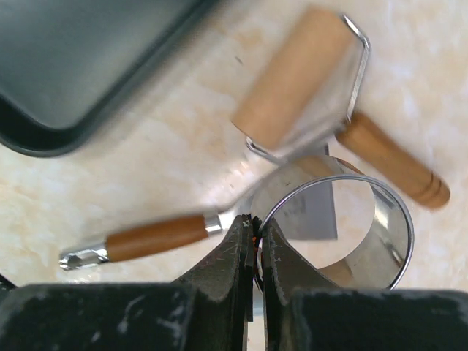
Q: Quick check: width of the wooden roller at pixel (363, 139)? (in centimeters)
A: 2.4 centimeters
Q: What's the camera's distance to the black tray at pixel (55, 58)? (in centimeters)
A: 21.6 centimeters
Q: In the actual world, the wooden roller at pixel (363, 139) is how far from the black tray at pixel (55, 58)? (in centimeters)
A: 22.4 centimeters
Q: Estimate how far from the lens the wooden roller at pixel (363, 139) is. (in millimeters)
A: 230 millimeters
